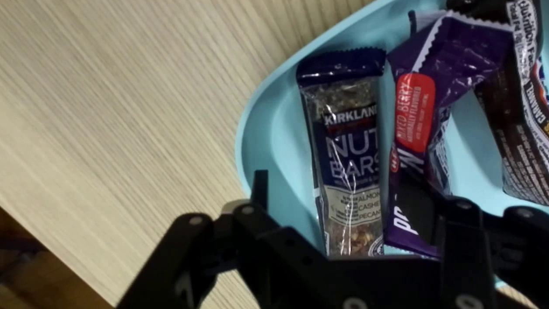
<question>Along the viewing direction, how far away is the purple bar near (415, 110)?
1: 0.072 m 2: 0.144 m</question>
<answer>2</answer>
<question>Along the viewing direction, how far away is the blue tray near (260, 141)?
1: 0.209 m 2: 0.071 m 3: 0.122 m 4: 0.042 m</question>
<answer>1</answer>
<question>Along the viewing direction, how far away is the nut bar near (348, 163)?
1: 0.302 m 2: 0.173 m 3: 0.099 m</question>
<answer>2</answer>
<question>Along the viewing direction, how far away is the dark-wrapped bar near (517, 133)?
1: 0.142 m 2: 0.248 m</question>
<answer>1</answer>
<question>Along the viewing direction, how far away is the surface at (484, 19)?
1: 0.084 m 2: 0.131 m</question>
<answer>2</answer>
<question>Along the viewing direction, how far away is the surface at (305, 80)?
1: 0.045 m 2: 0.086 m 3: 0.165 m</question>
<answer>3</answer>
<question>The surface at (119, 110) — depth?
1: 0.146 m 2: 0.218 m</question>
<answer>2</answer>
